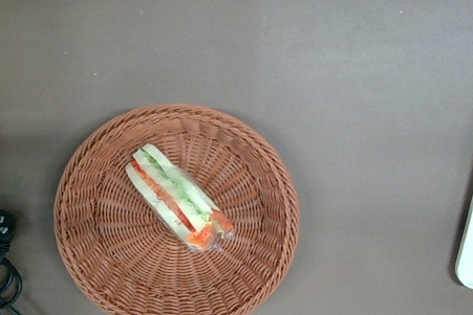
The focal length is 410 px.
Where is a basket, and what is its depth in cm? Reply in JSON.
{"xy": [160, 286], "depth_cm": 55.3}
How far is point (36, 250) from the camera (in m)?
0.555
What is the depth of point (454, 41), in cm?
48.6
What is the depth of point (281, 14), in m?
0.479
